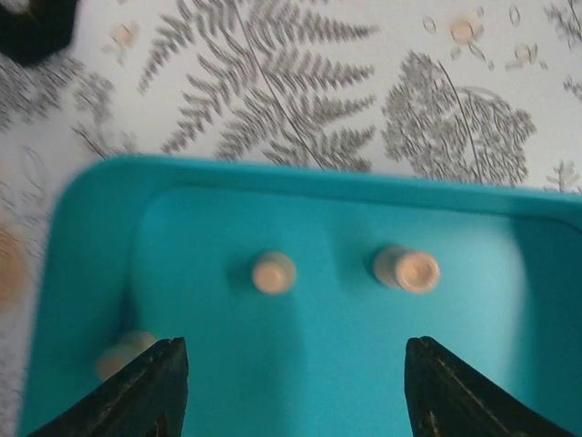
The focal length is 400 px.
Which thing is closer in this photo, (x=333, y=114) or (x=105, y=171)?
(x=105, y=171)

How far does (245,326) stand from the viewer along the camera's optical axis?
154mm

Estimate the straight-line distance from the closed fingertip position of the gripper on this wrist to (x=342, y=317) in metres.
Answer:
0.06

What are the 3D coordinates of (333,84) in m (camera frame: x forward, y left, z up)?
(0.163, -0.018, 0.056)

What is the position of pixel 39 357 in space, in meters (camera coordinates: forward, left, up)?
(0.104, 0.067, -0.037)

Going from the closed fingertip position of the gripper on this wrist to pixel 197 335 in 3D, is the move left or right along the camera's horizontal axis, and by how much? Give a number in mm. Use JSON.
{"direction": "left", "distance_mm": 38}

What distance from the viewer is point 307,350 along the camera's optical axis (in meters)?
0.15

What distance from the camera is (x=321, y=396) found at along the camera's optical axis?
151 mm

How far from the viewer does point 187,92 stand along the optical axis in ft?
0.54

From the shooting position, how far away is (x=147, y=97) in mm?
166

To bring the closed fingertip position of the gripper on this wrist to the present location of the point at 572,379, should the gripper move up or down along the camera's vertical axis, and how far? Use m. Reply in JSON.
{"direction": "down", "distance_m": 0.026}

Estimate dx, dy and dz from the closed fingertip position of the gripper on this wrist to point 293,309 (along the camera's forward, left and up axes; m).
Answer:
(0.059, 0.000, -0.001)

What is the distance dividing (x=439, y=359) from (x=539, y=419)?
2.1 cm

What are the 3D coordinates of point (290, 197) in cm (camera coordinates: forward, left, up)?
(15.7, 0.0, 0.9)

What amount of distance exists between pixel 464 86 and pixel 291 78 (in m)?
0.07

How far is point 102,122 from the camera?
0.17 m

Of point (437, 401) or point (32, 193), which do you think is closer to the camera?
point (437, 401)

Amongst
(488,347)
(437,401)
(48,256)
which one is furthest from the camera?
(488,347)

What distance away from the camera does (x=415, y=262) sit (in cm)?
12.4

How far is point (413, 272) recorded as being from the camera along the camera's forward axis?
0.409ft

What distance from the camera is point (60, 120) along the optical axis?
6.54 inches

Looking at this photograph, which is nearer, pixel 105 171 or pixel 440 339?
pixel 105 171

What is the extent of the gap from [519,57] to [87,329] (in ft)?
0.64

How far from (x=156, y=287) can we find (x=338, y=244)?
0.07 metres

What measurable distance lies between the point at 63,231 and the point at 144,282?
0.06m

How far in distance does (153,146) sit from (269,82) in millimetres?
55

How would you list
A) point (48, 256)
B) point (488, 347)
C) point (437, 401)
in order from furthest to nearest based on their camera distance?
point (488, 347)
point (48, 256)
point (437, 401)
